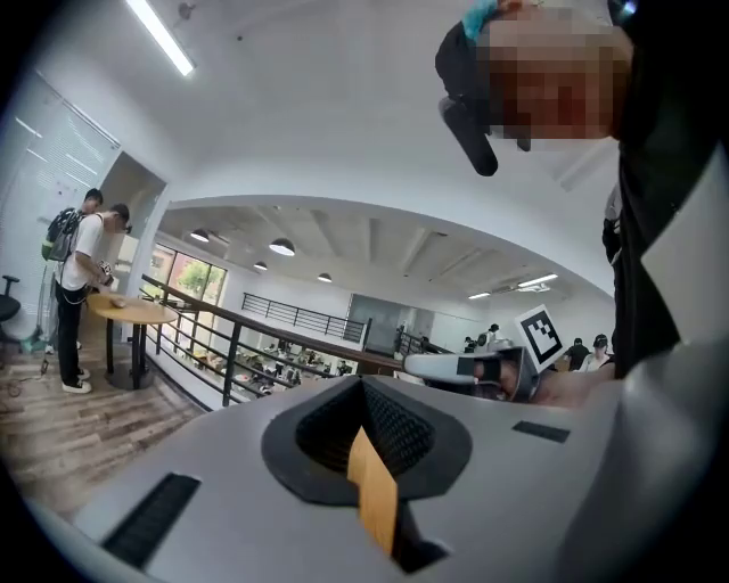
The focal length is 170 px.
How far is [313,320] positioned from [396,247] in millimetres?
4323

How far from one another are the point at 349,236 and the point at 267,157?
150.20 inches

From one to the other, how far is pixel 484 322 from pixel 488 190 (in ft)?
20.647

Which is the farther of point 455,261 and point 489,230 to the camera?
point 455,261

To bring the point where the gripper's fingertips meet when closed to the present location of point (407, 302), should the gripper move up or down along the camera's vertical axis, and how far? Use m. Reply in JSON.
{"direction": "down", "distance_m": 0.389}

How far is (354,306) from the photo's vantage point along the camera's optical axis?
7.038 m

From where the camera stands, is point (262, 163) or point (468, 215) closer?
point (468, 215)

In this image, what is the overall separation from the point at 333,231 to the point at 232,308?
207.74 inches

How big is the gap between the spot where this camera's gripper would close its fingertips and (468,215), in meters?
1.567

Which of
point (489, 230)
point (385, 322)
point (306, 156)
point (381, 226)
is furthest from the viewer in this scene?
point (385, 322)

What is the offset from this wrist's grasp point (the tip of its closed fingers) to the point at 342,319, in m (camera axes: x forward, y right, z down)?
(6.669, -0.795, 1.073)

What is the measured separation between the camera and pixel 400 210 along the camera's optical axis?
1255mm

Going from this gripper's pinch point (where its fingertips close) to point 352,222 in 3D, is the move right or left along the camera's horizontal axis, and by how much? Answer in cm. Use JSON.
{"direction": "left", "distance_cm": 26.6}

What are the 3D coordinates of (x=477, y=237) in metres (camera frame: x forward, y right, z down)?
(1.261, 0.974, -0.454)

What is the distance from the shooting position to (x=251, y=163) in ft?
4.962

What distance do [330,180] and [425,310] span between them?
21.187 ft

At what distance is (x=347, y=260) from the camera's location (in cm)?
710.5

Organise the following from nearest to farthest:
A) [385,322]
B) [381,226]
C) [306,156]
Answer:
[306,156], [381,226], [385,322]

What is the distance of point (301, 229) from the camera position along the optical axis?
5.287 metres

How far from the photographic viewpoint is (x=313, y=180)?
4.494 ft

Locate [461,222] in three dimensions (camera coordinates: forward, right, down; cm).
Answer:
(120.8, 79.3, -54.7)

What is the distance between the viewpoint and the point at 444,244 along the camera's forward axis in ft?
12.796

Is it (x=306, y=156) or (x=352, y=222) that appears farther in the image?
(x=352, y=222)

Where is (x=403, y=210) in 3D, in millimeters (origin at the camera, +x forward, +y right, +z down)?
(1248, 324, -632)

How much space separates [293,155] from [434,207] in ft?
5.045

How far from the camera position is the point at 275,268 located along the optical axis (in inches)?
286.83

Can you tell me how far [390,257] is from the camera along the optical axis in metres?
6.111
